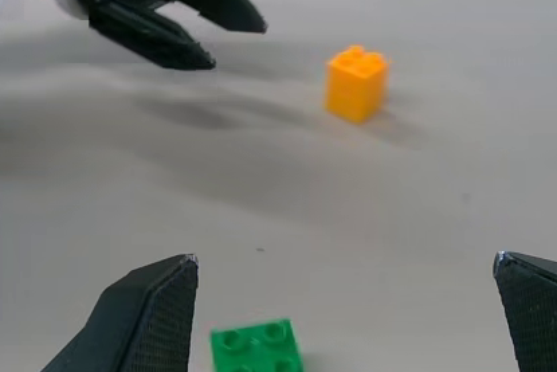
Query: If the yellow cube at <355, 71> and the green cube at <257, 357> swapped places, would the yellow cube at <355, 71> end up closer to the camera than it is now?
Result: yes
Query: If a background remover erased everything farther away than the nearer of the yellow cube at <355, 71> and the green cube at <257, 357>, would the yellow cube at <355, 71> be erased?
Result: yes
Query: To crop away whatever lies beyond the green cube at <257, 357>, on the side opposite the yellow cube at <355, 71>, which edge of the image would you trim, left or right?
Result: left
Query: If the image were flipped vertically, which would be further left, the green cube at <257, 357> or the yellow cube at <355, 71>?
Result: the green cube
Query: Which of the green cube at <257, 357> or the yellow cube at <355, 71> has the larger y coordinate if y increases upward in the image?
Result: the yellow cube
